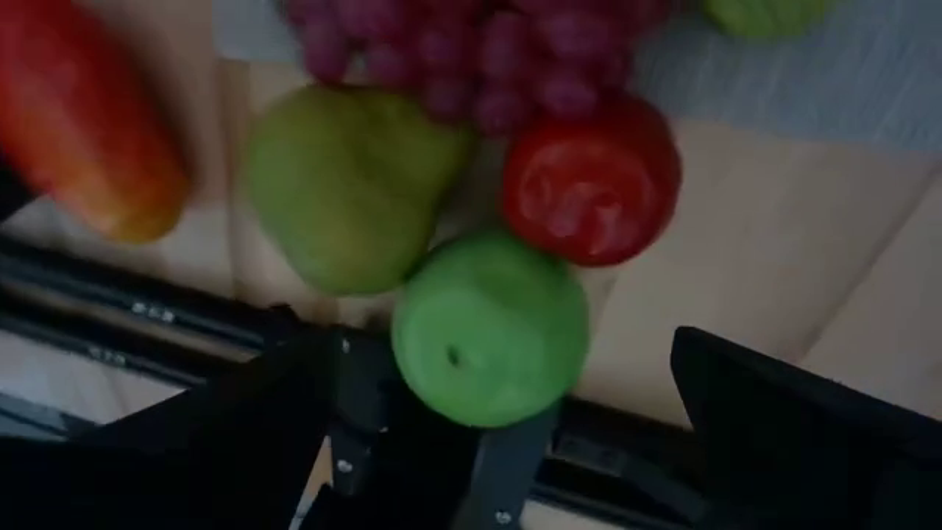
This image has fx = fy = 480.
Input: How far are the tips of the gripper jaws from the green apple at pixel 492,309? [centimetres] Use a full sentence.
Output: The straight-line distance between the gripper tips and the green apple at pixel 492,309 is 5.5 centimetres.
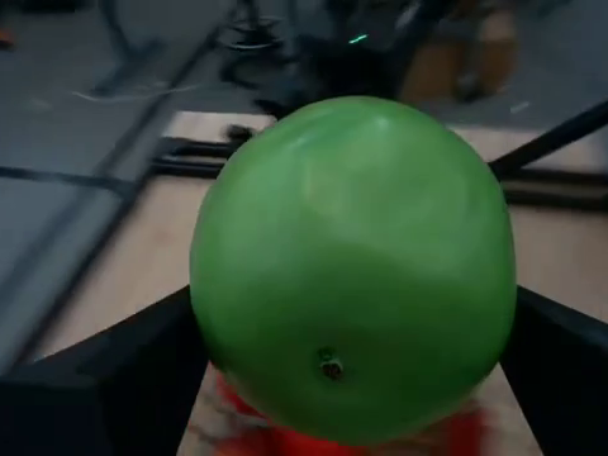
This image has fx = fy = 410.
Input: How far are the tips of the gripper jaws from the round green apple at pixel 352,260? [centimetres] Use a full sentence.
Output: The straight-line distance between the gripper tips and the round green apple at pixel 352,260 is 4.1 centimetres.
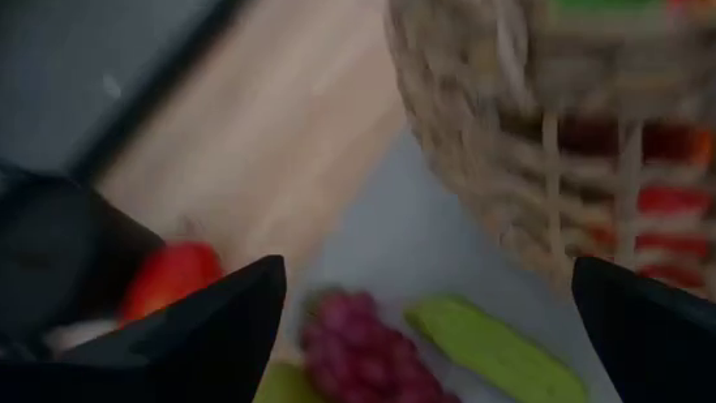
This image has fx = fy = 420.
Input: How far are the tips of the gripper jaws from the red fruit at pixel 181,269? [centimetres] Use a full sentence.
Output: The straight-line distance between the gripper tips and the red fruit at pixel 181,269 is 26.5 centimetres.
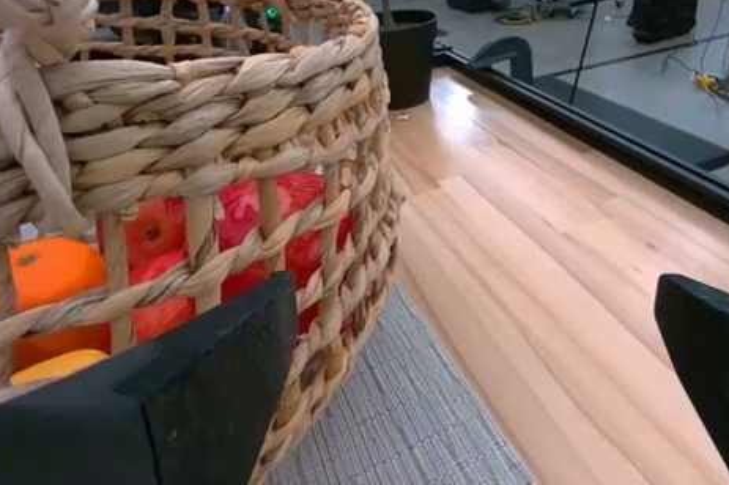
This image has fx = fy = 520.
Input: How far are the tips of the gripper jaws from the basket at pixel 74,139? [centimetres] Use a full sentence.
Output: The straight-line distance between the gripper tips and the basket at pixel 74,139 is 9.5 centimetres.
